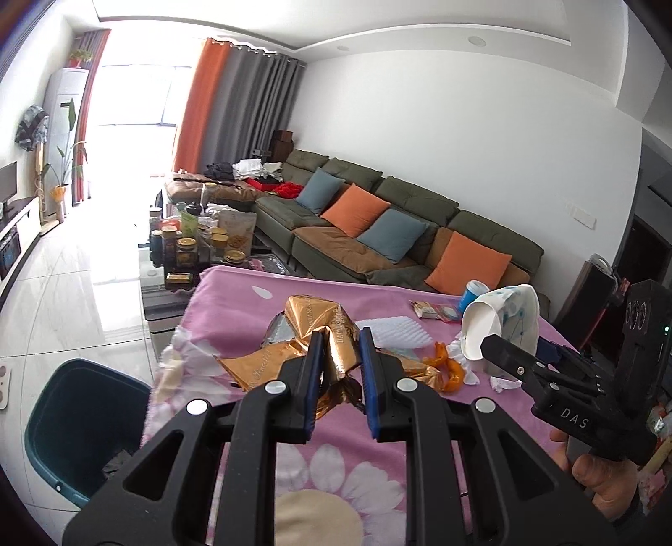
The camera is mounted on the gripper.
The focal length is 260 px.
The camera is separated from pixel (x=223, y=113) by 279 cm.
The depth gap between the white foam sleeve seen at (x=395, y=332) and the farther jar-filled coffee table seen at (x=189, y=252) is 54 cm.
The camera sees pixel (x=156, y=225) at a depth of 104 cm.
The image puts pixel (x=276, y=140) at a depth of 326 cm.
